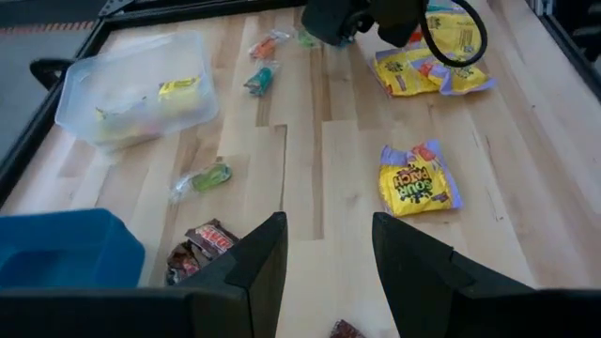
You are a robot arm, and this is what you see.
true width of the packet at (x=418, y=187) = 72mm
